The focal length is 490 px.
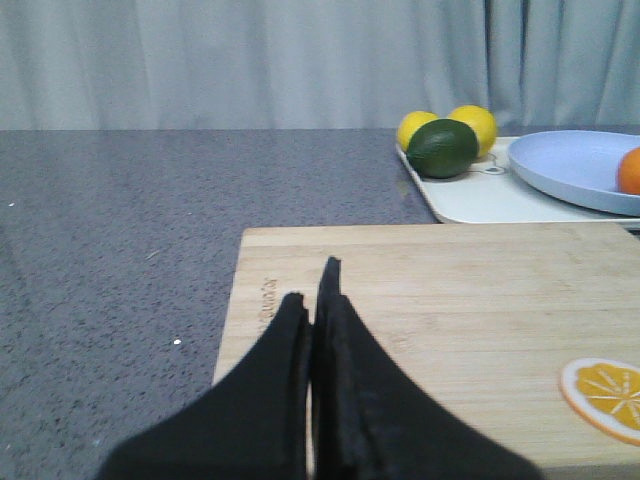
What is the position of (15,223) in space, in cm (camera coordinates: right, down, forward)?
(-29.4, 0.5, 47.7)

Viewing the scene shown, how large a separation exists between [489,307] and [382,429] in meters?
0.276

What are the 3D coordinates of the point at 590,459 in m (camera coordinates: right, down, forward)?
(0.119, 0.107, 0.218)

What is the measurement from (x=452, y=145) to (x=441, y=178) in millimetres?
48

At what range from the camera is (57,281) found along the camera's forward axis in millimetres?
381

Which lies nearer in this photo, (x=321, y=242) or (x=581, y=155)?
(x=321, y=242)

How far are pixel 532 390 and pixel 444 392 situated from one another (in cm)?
4.6

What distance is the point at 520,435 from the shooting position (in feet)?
0.750

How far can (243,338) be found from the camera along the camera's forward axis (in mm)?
291

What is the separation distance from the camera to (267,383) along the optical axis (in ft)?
0.256

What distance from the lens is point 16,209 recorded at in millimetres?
506

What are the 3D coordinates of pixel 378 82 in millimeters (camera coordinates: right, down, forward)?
(88, -207, 752)

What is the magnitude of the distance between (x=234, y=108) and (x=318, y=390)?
2.290 feet

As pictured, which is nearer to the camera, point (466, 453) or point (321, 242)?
point (466, 453)

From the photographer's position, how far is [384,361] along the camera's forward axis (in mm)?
89

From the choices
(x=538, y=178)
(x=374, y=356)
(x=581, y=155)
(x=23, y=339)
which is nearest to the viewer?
(x=374, y=356)

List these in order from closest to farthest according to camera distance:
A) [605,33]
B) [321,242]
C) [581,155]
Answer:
[321,242]
[581,155]
[605,33]

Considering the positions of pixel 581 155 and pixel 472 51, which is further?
pixel 472 51

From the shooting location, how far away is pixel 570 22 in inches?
28.85

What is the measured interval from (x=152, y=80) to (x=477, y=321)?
2.009 ft

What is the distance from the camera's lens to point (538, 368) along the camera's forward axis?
0.270 m

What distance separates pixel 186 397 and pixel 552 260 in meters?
0.278

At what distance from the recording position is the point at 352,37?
720mm
